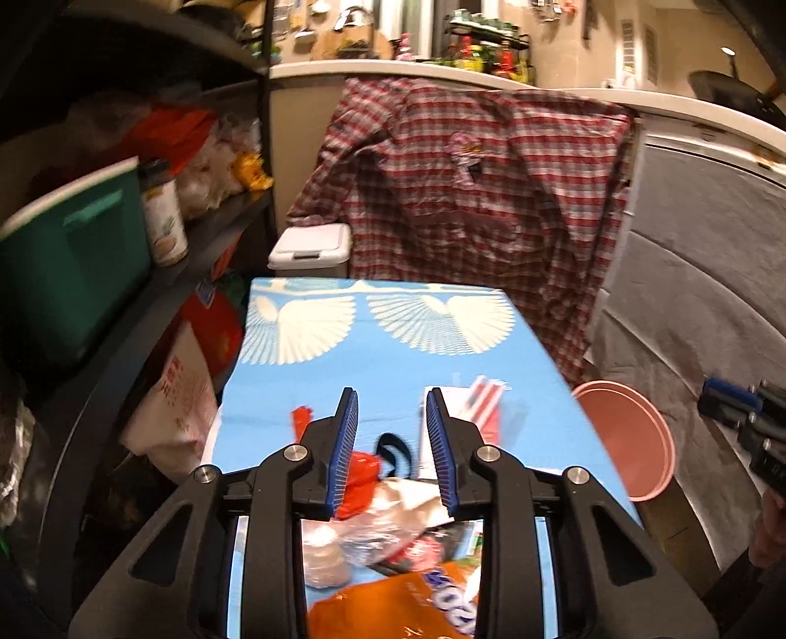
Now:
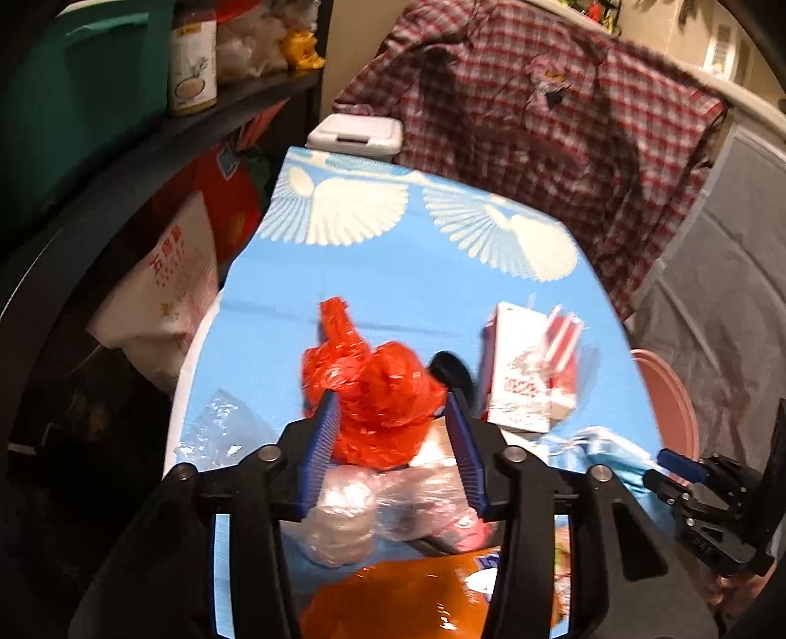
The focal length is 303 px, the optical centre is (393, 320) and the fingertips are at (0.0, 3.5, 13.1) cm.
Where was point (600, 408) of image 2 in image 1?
[529, 449]
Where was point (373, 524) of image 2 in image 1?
[342, 554]
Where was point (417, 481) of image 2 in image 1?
[370, 523]
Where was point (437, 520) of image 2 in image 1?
[389, 549]
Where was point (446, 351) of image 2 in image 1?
[388, 432]
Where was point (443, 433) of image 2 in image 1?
[388, 491]
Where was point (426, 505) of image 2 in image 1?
[378, 539]
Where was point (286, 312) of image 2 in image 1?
[268, 419]
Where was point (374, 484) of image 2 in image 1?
[338, 527]
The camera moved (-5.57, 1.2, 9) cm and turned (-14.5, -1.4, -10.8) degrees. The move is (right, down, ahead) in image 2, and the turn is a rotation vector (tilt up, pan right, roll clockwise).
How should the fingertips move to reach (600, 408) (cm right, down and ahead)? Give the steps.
In image 1: (529, 449)
Lens distortion: too large to triangulate
Estimated depth ~ 24.3 cm
Right of the camera ~ 20.7 cm
Down from the camera ~ 8.8 cm
From the fingertips = (right, down, depth) - fingertips = (20.7, 8.8, 24.3) - (0.0, 3.5, 13.1) = (20.7, 5.3, 11.2) cm
Would the fingertips close on that exact spot? no
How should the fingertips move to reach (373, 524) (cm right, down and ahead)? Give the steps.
In image 1: (342, 554)
Lens distortion: too large to triangulate
Estimated depth ~ 14.0 cm
Right of the camera ~ -1.1 cm
Down from the camera ~ 11.3 cm
From the fingertips = (right, down, depth) - fingertips = (-1.1, 11.3, 14.0) - (0.0, 3.5, 13.1) = (-1.1, 7.8, 0.9) cm
Would the fingertips close on that exact spot? no
